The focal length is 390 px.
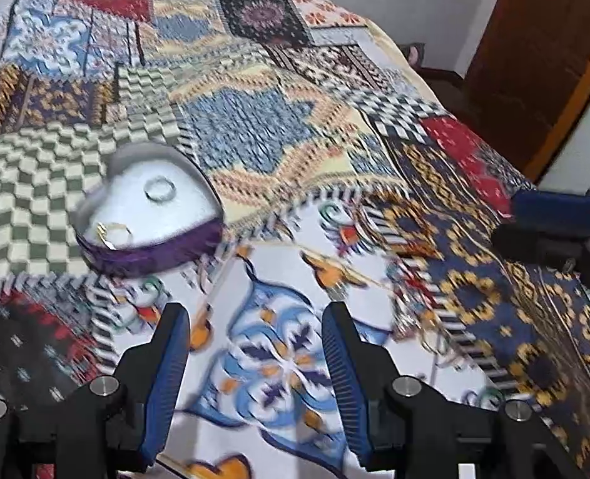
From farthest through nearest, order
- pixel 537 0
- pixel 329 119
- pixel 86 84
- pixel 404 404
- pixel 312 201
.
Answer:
pixel 537 0, pixel 86 84, pixel 329 119, pixel 312 201, pixel 404 404

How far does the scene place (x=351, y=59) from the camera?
62.8 cm

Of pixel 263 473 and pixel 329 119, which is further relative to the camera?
pixel 329 119

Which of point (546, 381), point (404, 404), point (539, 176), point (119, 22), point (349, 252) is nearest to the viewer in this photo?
point (404, 404)

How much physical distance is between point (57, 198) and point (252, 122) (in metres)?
0.183

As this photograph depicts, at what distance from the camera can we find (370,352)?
0.097m

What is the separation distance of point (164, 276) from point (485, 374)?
0.675ft

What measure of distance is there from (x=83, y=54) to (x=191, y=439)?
491 mm

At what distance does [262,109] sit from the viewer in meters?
0.355

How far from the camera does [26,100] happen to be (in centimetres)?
34.4

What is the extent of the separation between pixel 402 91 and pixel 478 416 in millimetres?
604

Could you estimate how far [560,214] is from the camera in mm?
156

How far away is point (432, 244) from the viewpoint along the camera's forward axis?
254 mm

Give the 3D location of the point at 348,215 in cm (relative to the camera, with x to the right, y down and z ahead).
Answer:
(3.6, -1.6, 25.8)

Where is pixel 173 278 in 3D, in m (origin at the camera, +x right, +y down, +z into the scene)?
(-0.079, 0.026, 0.243)

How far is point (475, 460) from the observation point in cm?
7.0

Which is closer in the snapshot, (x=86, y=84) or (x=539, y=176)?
(x=86, y=84)

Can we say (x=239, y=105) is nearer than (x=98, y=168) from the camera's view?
No

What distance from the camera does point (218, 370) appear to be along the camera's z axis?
7.41 inches

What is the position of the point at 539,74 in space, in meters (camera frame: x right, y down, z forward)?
(1.245, -0.787, 1.510)

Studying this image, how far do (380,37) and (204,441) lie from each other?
0.755 metres

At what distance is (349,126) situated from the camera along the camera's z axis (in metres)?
0.328

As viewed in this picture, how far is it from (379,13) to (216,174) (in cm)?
170.2
